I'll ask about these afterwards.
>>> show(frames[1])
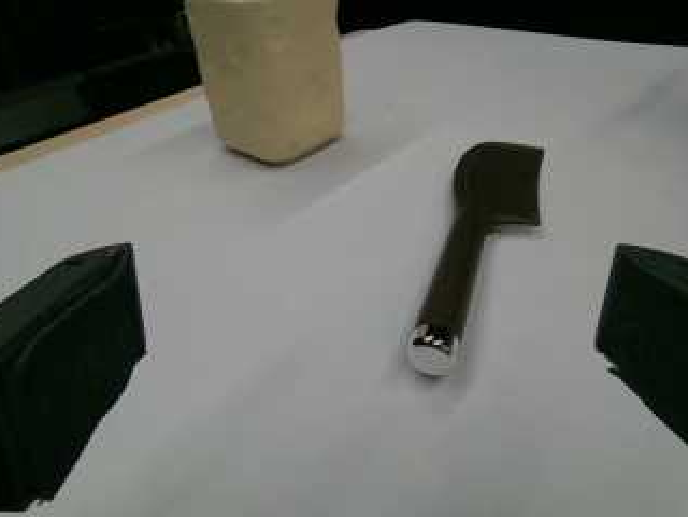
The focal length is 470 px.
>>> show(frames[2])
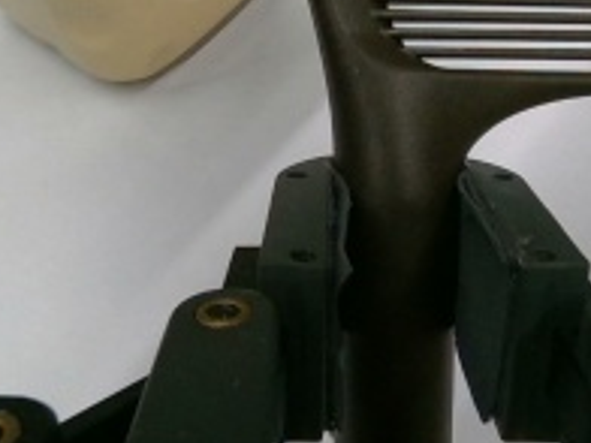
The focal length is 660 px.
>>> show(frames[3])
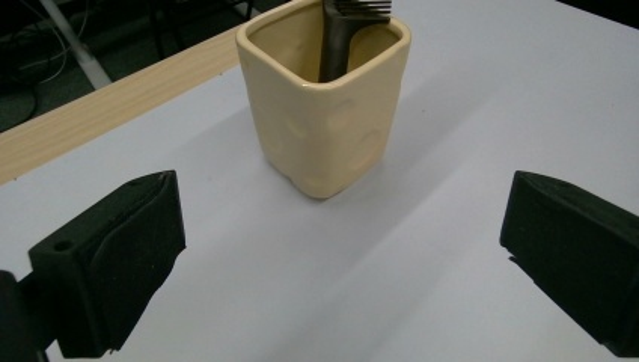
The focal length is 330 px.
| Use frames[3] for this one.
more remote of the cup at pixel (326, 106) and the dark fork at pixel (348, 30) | The dark fork. |
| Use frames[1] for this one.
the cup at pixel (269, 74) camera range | 29 centimeters. |
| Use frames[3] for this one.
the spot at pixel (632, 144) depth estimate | 28 centimeters. |
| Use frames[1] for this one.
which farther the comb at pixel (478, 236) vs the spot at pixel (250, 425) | The comb at pixel (478, 236). |
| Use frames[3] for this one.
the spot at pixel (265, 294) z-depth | 21 centimeters. |
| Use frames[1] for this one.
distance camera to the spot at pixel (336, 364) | 19 centimeters. |
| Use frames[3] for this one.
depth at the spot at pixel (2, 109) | 126 centimeters. |
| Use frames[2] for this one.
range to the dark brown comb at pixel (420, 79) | 9 centimeters. |
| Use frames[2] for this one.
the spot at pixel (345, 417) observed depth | 10 centimeters. |
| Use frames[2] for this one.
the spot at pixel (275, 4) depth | 23 centimeters. |
